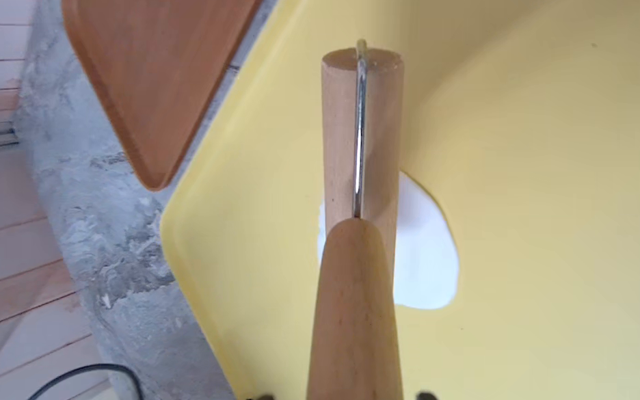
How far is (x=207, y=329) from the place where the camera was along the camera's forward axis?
16.18 inches

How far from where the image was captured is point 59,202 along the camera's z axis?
2.161 ft

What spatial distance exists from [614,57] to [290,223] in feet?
0.688

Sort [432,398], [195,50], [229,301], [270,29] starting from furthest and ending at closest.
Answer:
[229,301] → [195,50] → [270,29] → [432,398]

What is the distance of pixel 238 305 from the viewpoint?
38.3 centimetres

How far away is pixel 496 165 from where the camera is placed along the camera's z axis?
201 mm

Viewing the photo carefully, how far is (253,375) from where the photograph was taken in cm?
39.4

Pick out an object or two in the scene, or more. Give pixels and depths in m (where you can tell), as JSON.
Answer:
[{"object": "dough", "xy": [423, 260], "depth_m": 0.239}, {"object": "roller", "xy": [359, 125]}]

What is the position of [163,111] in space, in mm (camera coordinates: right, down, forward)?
(-131, -71, 394)

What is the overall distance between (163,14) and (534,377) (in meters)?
0.341

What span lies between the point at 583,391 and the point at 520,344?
0.030 metres

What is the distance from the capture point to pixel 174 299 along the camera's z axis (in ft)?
1.542

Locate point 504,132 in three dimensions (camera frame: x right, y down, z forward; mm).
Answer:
(81, -28, 194)

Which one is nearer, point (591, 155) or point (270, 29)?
point (591, 155)

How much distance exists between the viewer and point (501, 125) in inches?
7.64

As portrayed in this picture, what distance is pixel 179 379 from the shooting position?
0.508 metres

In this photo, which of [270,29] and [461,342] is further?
[270,29]

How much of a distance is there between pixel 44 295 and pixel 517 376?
72.1cm
